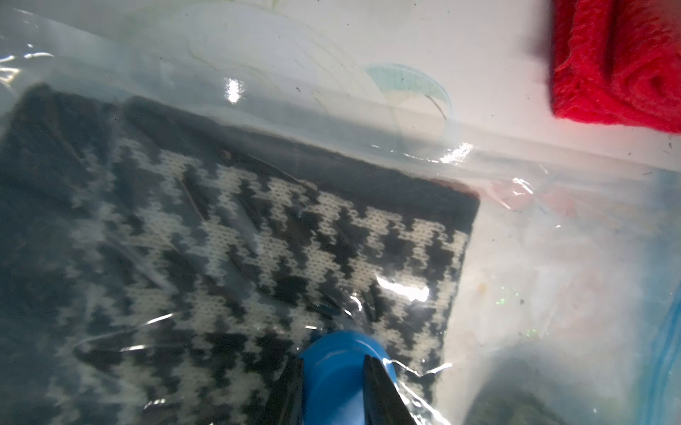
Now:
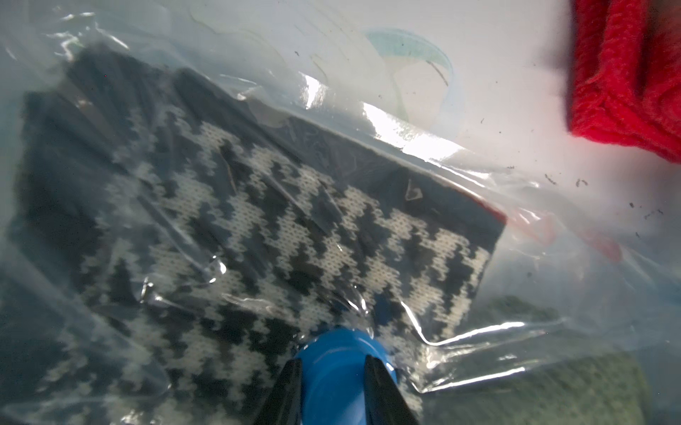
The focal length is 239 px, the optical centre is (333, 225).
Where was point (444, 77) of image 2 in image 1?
[443, 111]
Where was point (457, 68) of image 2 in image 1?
[455, 102]
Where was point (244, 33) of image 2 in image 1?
[245, 69]
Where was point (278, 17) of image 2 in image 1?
[279, 52]
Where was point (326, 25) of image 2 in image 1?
[327, 60]
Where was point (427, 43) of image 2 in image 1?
[426, 78]
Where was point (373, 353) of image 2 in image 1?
on the gripper
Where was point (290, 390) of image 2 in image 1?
on the gripper
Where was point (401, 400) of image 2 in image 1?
on the gripper
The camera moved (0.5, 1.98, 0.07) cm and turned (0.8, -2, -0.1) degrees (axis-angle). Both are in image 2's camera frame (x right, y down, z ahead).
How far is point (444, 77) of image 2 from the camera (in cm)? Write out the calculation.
Same point in image 1: (443, 111)
Lens distortion: small, but non-square pixels can throw off triangulation
Depth ≈ 14.0 cm
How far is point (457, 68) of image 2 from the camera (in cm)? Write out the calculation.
Same point in image 1: (455, 102)
Lens distortion: small, but non-square pixels can throw off triangulation
Depth ≈ 14.2 cm
